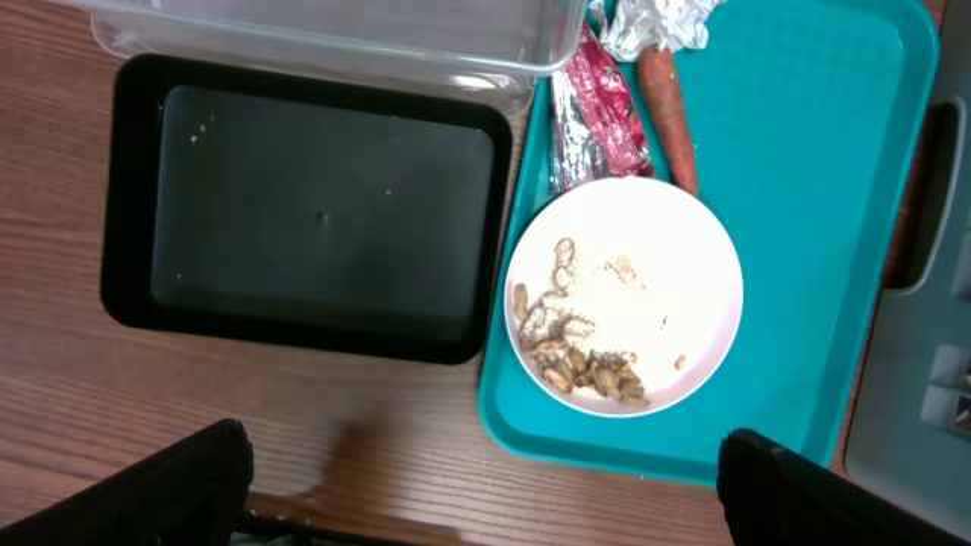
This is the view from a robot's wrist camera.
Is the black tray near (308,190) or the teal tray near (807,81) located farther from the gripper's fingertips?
the teal tray
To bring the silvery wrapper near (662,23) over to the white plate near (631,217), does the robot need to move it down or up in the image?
down
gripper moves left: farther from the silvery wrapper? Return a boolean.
true
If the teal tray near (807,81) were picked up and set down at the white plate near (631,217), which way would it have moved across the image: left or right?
left
